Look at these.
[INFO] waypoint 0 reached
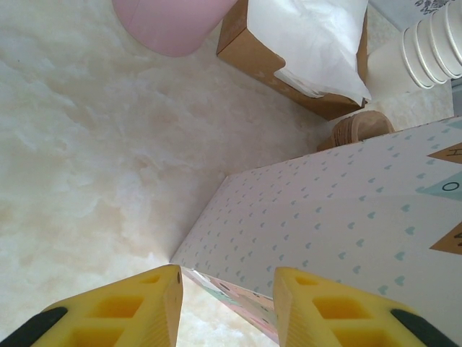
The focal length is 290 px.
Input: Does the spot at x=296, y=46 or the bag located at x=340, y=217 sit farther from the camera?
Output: spot at x=296, y=46
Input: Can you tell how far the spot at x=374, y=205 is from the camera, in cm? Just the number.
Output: 13.3
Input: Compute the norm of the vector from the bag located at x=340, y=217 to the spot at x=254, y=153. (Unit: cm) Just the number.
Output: 20.6
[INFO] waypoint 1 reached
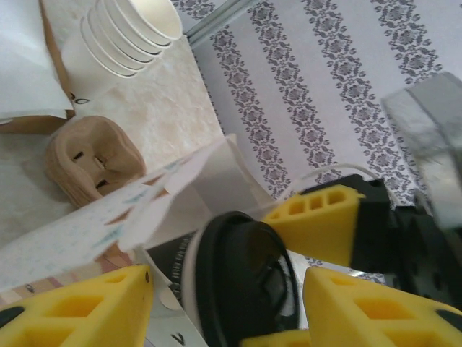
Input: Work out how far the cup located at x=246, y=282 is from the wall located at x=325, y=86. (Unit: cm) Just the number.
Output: 68.9
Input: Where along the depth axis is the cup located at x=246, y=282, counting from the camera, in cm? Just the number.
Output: 12.7
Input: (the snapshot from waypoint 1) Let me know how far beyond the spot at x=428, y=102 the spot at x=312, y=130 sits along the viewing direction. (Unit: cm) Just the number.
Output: 64.7
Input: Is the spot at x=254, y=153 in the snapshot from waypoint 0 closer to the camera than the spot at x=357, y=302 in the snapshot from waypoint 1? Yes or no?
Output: No
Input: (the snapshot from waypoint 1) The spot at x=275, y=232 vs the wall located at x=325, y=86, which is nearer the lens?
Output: spot at x=275, y=232
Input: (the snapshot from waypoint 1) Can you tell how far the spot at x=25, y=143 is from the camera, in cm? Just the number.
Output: 33.7
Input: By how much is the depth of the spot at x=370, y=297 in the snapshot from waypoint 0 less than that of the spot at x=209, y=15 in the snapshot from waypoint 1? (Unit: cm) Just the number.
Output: 73.4
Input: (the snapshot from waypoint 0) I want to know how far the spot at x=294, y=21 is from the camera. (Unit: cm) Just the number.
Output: 35.0
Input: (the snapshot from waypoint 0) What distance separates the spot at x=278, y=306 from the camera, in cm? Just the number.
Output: 8.7
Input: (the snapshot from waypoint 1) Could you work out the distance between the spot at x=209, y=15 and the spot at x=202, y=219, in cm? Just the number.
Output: 76.1
